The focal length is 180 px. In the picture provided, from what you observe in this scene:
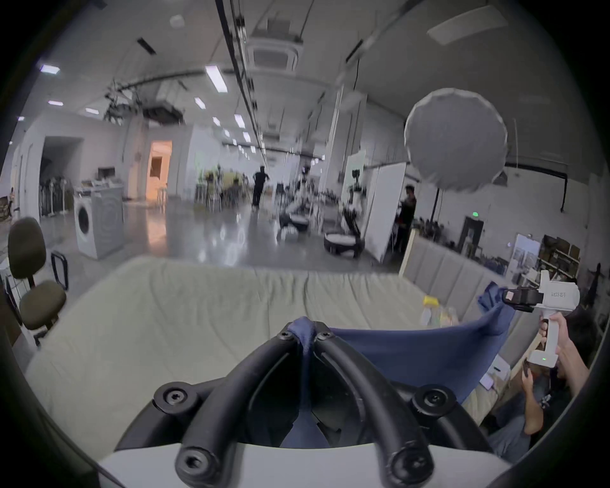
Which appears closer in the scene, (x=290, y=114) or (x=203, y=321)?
(x=203, y=321)

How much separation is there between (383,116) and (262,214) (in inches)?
255.07

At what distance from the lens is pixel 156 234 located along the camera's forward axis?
2.522 meters

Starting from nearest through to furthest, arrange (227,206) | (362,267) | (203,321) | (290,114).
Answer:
(203,321)
(362,267)
(227,206)
(290,114)

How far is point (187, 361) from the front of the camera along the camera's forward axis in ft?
1.283

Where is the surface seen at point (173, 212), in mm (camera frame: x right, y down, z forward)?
(-3693, -911, 4175)

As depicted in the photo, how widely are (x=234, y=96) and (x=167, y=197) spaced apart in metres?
4.548

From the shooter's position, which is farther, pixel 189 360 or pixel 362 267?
pixel 362 267

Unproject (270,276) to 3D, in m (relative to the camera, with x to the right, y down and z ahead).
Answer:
(-0.203, 0.185, 1.019)

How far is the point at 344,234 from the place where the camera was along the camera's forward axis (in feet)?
10.578

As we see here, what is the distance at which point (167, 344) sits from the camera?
16.28 inches

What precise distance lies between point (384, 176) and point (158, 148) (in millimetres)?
7800

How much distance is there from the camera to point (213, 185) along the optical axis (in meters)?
5.513

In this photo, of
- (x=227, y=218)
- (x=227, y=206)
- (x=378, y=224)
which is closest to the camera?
(x=378, y=224)

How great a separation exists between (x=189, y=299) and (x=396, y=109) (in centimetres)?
847.3

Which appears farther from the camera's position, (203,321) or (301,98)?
(301,98)

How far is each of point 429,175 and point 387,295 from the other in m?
0.990

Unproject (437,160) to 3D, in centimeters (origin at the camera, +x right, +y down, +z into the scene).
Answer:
(98.1, -62.5, 102.0)

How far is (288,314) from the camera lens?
2.407 ft

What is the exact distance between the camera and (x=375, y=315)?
81.3 centimetres

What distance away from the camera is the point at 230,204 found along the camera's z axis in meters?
6.046

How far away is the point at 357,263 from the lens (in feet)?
9.621

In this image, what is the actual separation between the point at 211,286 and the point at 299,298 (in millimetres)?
441
